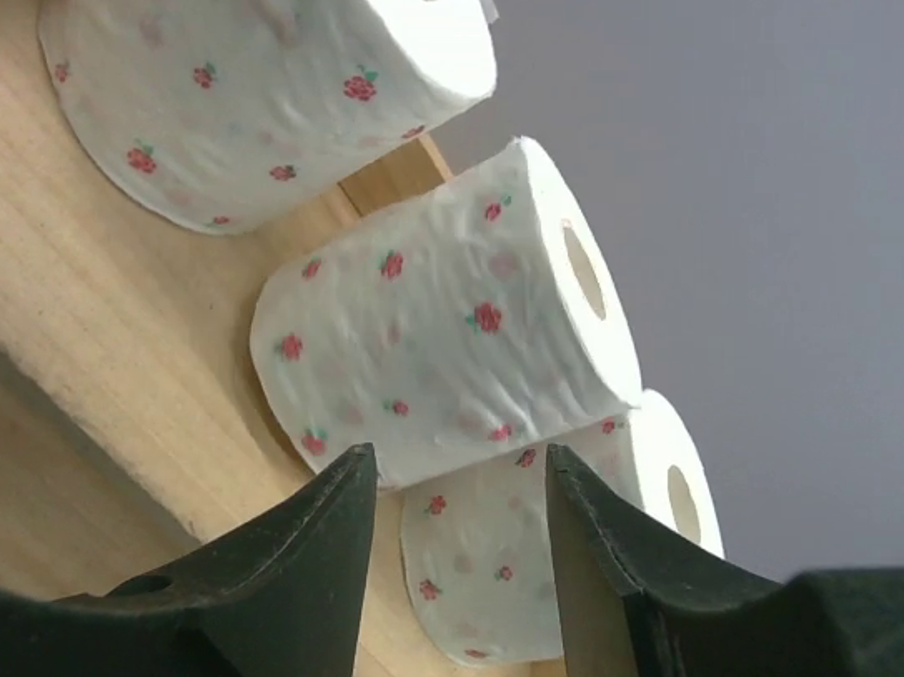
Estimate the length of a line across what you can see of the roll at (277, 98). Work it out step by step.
True span ≈ 14.0 cm
Edge pixels: (60, 98), (483, 98)
Span in pixels = 483 − 60 = 423 px
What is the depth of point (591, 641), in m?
0.088
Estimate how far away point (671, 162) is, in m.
0.515
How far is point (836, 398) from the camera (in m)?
0.615
